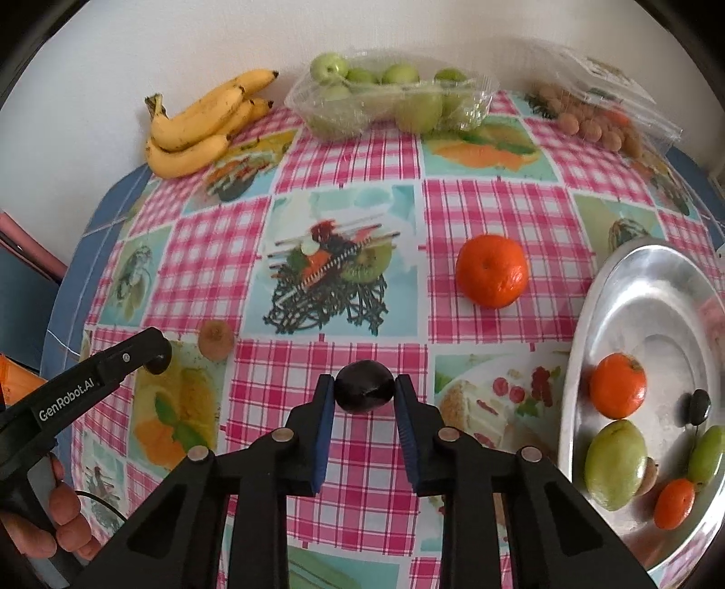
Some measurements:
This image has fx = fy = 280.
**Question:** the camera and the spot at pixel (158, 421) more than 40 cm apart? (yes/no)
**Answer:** No

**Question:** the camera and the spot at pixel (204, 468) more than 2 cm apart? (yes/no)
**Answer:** Yes

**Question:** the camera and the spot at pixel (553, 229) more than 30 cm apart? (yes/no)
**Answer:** No

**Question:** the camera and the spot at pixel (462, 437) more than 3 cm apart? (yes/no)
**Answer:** Yes

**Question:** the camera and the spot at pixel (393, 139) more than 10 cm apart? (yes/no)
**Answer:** Yes

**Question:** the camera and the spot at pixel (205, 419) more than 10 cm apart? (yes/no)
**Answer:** Yes

